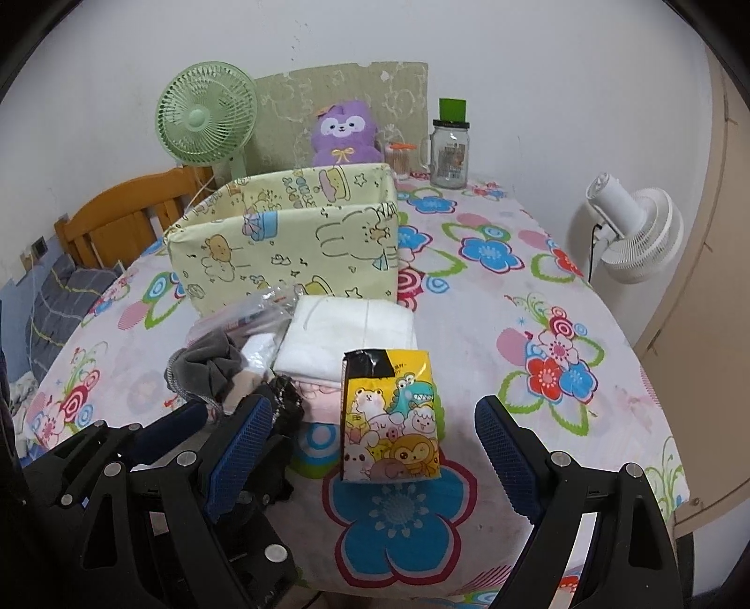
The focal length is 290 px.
* **spatial distance the flowered tablecloth at 540,289 to the purple plush toy at 345,137:** 45.5 centimeters
* **the yellow cartoon tissue pack at 392,422 est. width:** 4.9 centimeters
* **the green fan at 207,122 z distance from camera:** 35.1 centimeters
* **viewer distance to the yellow cartoon tissue pack at 392,422:** 14.1 centimeters
